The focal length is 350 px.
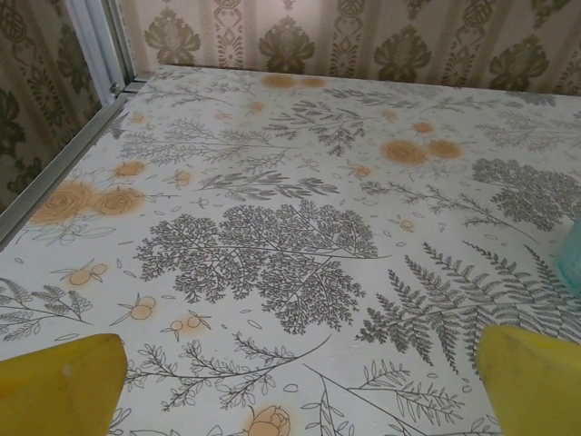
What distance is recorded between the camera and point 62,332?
0.185m

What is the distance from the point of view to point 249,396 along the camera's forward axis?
0.549 ft

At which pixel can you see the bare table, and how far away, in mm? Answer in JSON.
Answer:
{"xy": [273, 182], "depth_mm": 283}

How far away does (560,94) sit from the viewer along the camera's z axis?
0.426 meters

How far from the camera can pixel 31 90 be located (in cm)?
33.2

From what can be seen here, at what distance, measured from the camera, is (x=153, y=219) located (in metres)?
0.248

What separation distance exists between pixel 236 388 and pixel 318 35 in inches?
15.41

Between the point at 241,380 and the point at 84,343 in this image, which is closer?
the point at 84,343

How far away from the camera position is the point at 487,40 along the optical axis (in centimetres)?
40.6

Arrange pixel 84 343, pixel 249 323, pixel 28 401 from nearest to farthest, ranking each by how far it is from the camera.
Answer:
pixel 28 401 → pixel 84 343 → pixel 249 323

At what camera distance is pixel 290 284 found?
0.213 meters

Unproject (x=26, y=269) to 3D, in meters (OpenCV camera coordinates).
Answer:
(-0.163, 0.031, 0.213)

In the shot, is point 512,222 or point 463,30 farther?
point 463,30

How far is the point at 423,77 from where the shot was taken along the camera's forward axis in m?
0.440

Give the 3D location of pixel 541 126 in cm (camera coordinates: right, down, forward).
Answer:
(26.1, -9.7, 36.8)

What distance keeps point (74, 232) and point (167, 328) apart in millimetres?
104

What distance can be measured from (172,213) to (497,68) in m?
0.416

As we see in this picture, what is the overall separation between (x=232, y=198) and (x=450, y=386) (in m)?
0.183
